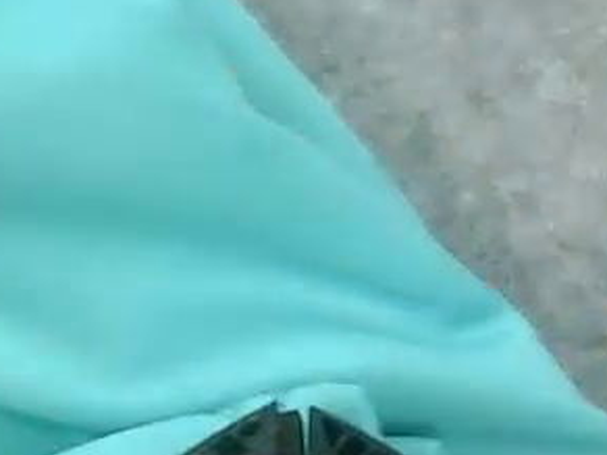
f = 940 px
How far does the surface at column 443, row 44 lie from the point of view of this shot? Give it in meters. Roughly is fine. 0.16 m
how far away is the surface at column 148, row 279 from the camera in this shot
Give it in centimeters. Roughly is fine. 16 cm
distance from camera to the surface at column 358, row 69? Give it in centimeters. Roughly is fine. 17 cm
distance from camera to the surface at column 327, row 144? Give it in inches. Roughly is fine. 6 in
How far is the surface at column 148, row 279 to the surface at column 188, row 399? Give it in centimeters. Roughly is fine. 2 cm
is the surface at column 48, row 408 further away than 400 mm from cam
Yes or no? No
